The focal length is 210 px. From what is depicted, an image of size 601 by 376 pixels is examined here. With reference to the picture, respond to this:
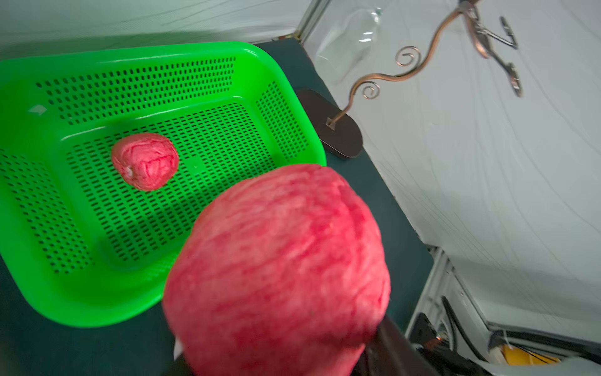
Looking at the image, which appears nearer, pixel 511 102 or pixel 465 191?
pixel 511 102

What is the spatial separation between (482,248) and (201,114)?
0.745 metres

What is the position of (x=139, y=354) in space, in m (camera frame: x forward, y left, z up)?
(0.262, 0.198, -0.202)

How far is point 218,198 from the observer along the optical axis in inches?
3.16

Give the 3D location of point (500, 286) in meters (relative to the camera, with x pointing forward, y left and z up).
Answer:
(0.576, -0.557, -0.266)

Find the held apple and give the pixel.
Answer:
[276, 269]

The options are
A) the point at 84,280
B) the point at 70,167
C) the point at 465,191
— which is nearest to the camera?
the point at 84,280

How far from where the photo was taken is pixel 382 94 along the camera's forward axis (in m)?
0.542

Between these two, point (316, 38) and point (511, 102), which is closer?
point (511, 102)

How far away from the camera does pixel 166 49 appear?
0.281 meters

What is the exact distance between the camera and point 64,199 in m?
0.257

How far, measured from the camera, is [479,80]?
0.402 m

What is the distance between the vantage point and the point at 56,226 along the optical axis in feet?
0.765

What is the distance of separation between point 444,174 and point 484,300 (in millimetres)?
410

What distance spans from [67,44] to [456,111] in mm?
667

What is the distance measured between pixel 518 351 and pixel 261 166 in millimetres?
853

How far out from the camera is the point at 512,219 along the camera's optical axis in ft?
1.581

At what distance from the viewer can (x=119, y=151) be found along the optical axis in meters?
0.256
